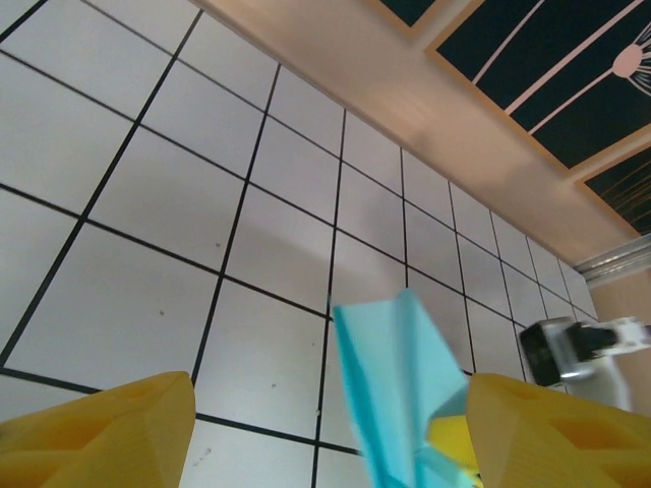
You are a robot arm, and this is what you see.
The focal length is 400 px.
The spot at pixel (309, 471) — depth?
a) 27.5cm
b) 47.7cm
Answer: a) 27.5cm
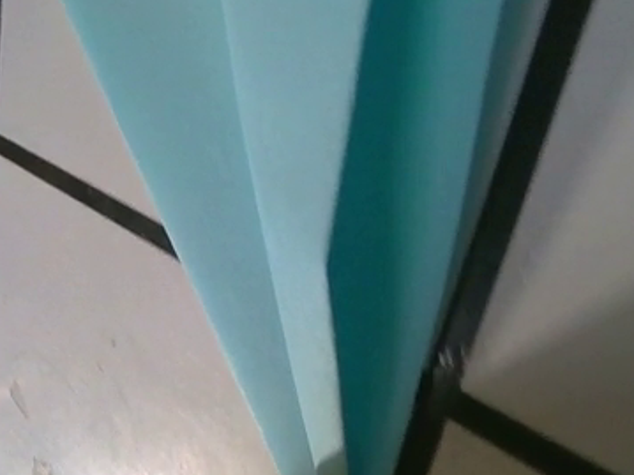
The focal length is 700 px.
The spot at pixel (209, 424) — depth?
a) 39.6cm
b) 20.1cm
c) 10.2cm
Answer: c) 10.2cm
